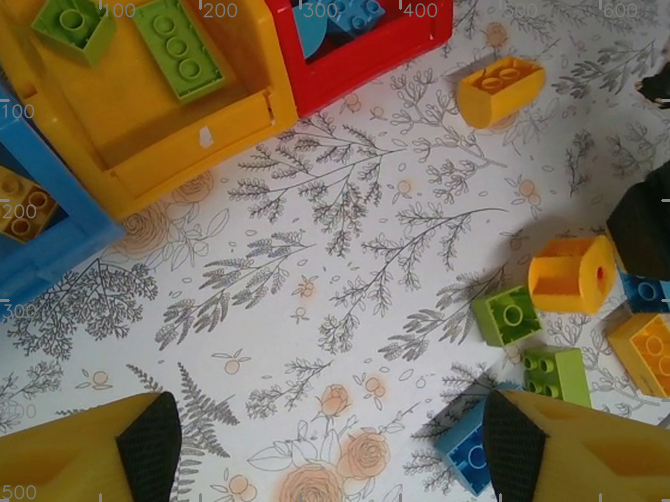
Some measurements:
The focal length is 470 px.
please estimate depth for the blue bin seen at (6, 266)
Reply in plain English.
Maybe 0.206 meters.
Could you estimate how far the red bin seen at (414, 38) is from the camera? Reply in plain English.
About 0.292 meters from the camera.
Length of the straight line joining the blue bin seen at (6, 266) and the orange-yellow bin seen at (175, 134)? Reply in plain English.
roughly 0.101 meters
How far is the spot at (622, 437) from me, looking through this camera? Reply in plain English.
Maybe 0.071 meters.
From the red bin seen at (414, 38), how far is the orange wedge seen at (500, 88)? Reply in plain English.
About 0.067 meters.
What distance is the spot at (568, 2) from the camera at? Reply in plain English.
0.369 meters.
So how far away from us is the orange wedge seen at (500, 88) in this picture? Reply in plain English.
I'd estimate 0.309 meters.
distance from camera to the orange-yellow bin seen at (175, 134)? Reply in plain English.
0.242 meters, roughly.
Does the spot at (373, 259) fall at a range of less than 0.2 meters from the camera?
No.
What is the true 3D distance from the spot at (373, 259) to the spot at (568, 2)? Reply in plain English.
Estimated: 0.266 meters.
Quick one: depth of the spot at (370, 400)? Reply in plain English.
It's 0.293 meters away.
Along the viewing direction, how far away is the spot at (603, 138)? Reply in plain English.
The spot at (603, 138) sits about 0.359 meters away.
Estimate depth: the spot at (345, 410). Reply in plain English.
That's 0.289 meters.
